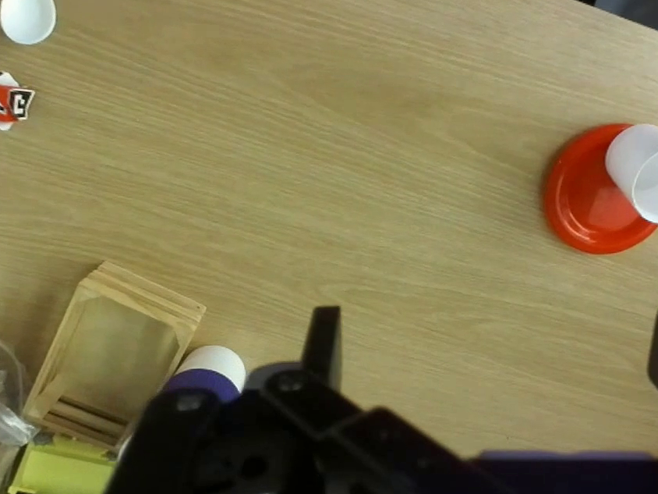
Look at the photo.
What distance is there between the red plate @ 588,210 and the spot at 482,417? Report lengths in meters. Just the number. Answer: 0.271
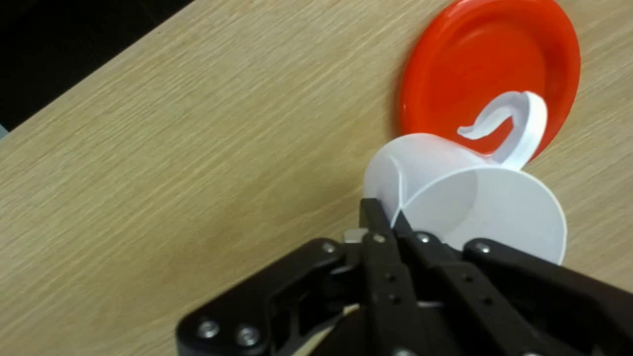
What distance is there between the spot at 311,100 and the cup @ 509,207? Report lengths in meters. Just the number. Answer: 0.141
